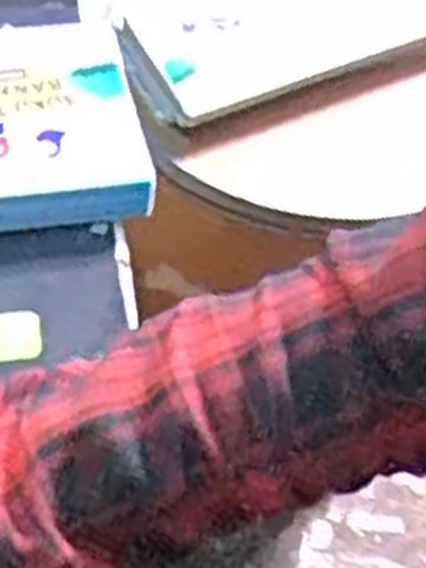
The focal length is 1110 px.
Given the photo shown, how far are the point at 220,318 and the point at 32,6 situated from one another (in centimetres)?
30.7

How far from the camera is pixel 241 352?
368mm

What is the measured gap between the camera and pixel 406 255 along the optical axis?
1.173ft

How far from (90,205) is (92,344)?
6.6 centimetres

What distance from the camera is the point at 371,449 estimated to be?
0.376 m

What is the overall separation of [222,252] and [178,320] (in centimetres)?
53.7

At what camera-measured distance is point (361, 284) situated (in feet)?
1.194

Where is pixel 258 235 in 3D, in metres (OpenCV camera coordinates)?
(0.036, -0.039, 0.892)

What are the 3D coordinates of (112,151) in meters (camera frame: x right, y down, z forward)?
(-0.048, -0.064, 0.529)

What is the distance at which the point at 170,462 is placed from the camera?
14.46 inches

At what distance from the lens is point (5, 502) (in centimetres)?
35.9

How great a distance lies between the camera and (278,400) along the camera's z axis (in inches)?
14.33

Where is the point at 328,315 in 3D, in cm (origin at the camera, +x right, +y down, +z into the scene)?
(3.7, 1.0, 36.6)

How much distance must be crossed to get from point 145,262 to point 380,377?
0.620m

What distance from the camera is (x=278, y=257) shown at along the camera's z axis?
910 mm

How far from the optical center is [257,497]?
38.1 centimetres
